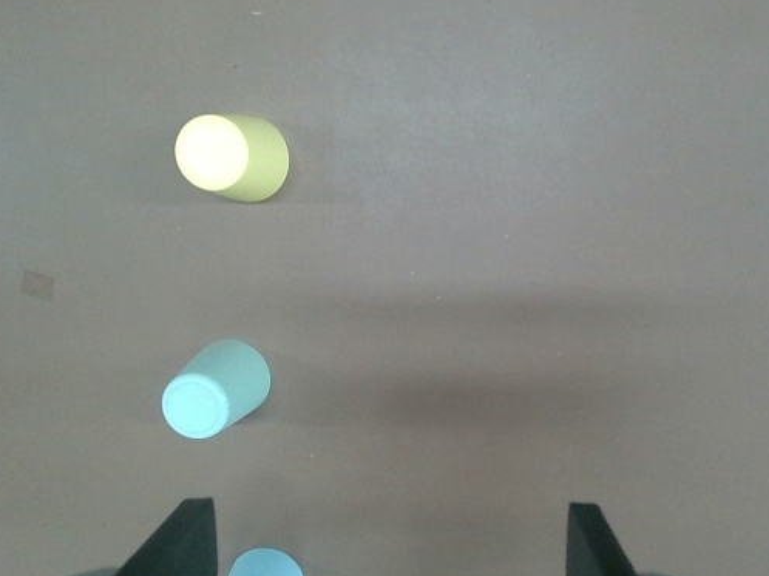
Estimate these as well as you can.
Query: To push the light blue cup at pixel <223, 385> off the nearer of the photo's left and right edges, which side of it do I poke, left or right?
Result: right
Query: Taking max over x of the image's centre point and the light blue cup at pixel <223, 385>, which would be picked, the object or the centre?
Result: the centre
